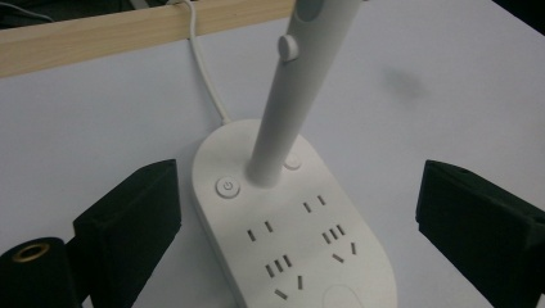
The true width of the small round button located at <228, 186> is 16 millimeters.
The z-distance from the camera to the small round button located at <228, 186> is 190 millimeters.
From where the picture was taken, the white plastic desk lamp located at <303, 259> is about 176 millimeters away.
